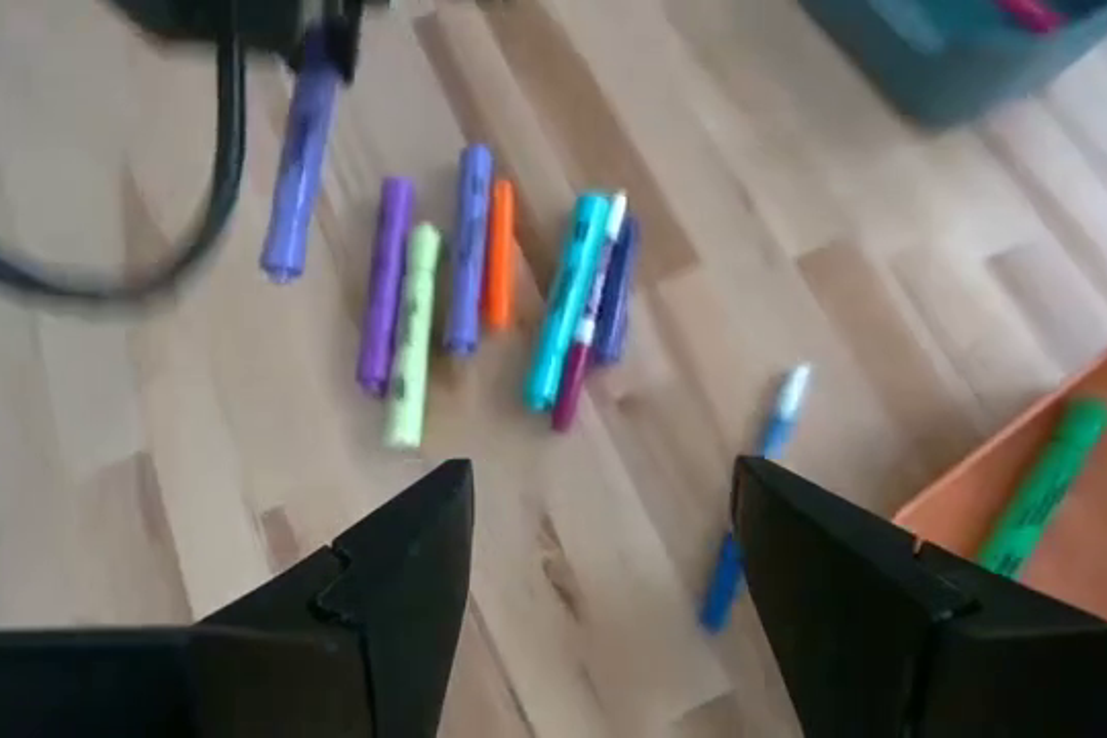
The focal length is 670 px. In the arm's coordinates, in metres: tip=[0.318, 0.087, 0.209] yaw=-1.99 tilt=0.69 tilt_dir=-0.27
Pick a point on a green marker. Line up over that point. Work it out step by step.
Green marker: pixel (1038, 493)
Spot straight below the gripper: (625, 556)
Gap right in the image: about 0.189 m
Gap up in the image: about 0.027 m
Image right, in the arm's axes = (cos(yaw), sin(yaw)) = (cos(-1.99), sin(-1.99)) = (-0.407, -0.913)
Image up, in the arm's axes = (-sin(yaw), cos(yaw)) = (0.913, -0.407)
Move = gap right * image right + gap up * image up = 0.189 * (-0.407, -0.913) + 0.027 * (0.913, -0.407) = (-0.052, -0.184) m
Goal = tip + move = (0.318, 0.087) + (-0.052, -0.184) = (0.266, -0.097) m
Length of the move = sqrt((-0.052)^2 + (-0.184)^2) = 0.191 m
Lined up to begin with (within 0.02 m)? 0.191 >= 0.02, so no
